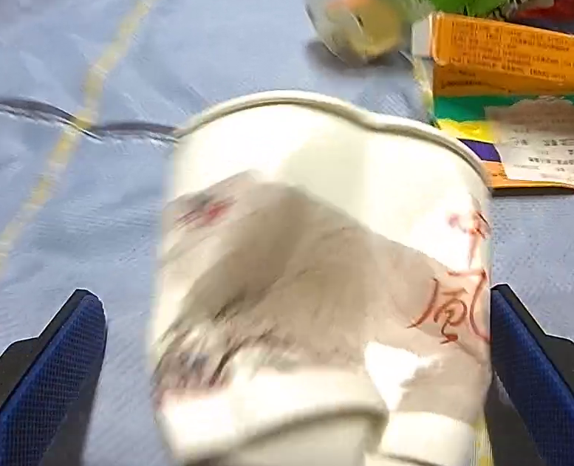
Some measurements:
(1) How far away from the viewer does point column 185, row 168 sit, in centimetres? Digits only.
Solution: 10.8
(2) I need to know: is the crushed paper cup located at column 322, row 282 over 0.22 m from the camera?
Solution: No
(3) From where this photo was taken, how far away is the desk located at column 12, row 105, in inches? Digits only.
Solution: 7.2
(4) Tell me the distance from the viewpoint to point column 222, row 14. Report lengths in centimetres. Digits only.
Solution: 22.9
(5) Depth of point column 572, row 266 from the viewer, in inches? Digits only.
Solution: 5.6
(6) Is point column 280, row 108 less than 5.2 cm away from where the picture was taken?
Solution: No
